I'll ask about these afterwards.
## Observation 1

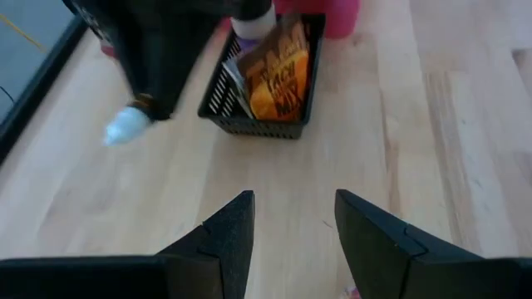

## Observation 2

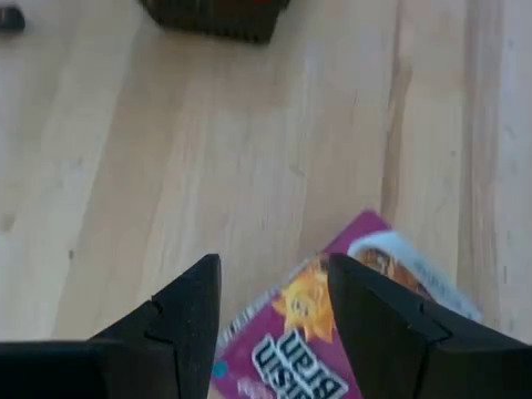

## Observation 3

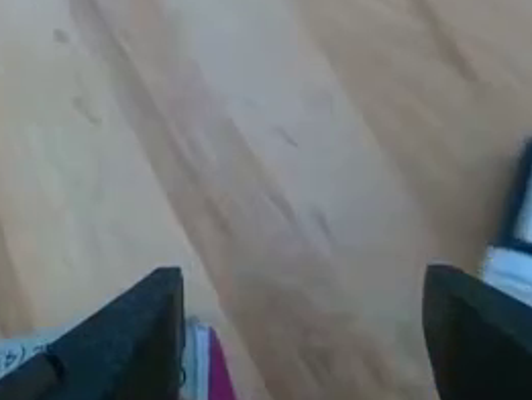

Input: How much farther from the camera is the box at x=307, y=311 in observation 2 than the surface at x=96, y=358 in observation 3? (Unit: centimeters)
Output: 9.8 cm
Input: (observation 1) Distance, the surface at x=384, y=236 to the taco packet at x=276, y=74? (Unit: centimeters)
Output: Approx. 18.8 cm
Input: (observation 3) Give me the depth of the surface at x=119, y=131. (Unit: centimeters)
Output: Approx. 14.9 cm
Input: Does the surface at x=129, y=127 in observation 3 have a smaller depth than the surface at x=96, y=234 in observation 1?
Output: Yes
